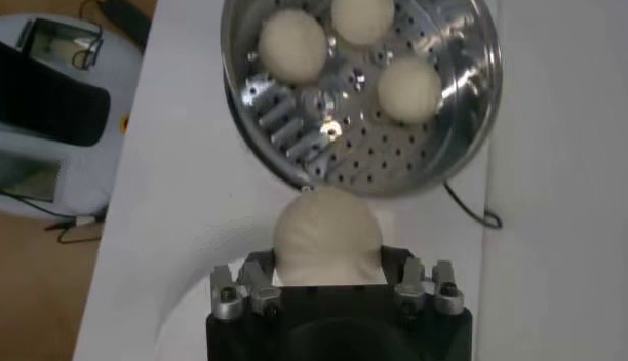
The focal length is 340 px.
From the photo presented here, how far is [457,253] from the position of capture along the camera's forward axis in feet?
1.85

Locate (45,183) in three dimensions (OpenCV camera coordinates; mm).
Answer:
(-785, 8, 993)

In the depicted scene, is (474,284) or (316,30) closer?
(316,30)

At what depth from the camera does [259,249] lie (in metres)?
0.50

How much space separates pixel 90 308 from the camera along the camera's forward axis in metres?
0.45

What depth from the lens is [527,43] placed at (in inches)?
23.78

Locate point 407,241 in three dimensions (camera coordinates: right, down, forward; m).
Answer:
(0.154, 0.100, 0.551)

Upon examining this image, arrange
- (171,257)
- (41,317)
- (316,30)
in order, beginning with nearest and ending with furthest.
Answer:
1. (316,30)
2. (171,257)
3. (41,317)

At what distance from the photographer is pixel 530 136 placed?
58.5 cm

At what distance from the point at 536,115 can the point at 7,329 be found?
1527 millimetres

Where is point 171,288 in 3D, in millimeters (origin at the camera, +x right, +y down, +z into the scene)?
(-199, 151, 473)

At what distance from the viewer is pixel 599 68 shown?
0.46 m

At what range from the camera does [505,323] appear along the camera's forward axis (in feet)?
1.85

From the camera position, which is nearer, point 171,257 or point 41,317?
point 171,257

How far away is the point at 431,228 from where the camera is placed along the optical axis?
1.845 feet

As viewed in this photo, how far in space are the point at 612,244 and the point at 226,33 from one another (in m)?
0.52

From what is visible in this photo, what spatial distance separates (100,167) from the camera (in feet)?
3.11

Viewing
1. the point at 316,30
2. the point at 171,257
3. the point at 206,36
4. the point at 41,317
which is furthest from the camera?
the point at 41,317

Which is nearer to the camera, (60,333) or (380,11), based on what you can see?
(380,11)

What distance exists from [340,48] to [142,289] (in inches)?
16.27

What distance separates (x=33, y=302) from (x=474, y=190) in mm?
1319

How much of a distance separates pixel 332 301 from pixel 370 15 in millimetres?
326

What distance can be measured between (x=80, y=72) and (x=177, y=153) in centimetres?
76.5
